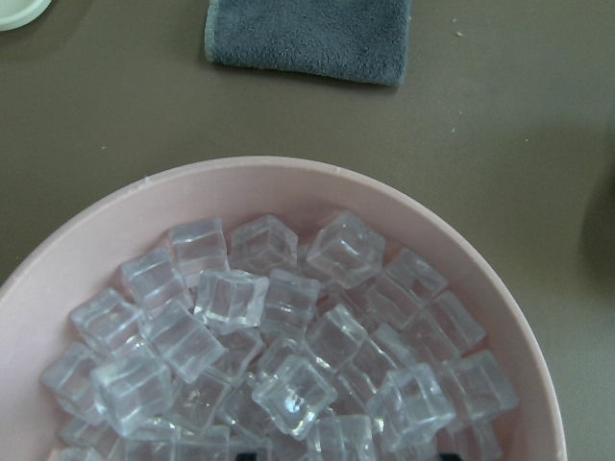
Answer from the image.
Determine whether the ice @ <232, 297> is wider than 50 millimetres. Answer yes or no. Answer: no
What's the distance from my viewpoint to the ice @ <232, 297> (millimeters)? Answer: approx. 187 millimetres
